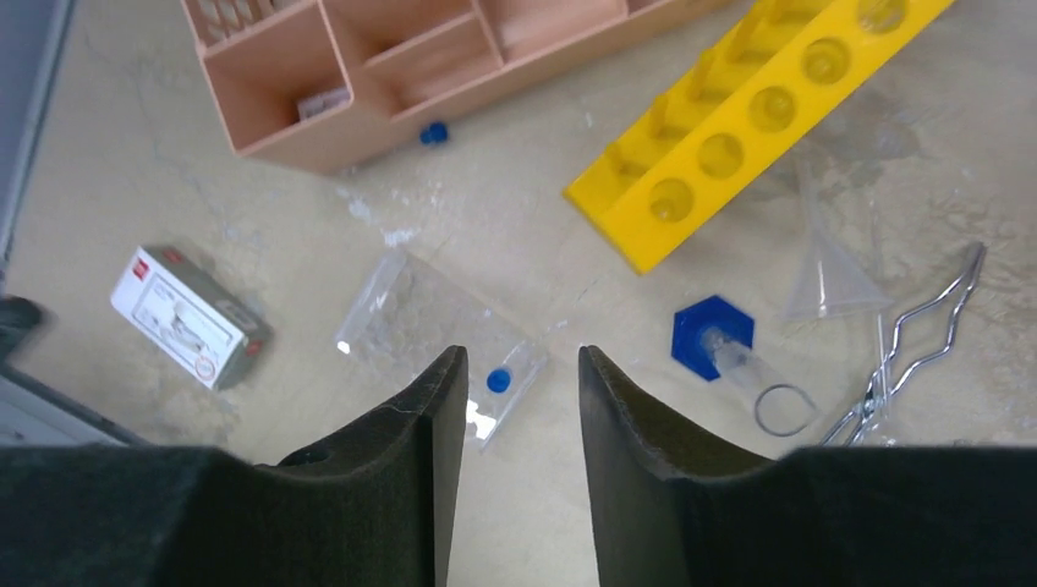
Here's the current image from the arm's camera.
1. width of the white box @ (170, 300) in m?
about 0.061 m
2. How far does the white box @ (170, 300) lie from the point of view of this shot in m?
about 0.390 m
